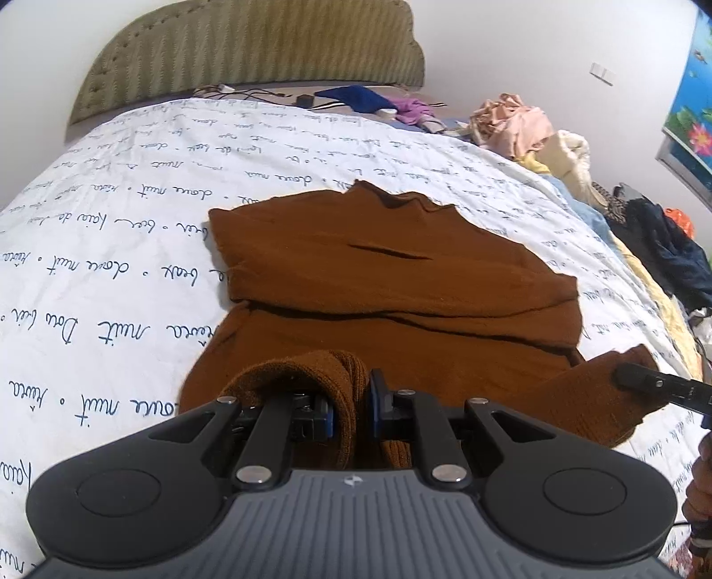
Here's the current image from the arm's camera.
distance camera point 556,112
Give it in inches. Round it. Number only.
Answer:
63
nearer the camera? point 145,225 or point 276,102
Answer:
point 145,225
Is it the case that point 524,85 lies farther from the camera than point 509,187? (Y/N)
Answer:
Y
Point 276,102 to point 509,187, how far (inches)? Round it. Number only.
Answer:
29
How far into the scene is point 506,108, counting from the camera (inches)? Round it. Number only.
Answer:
40
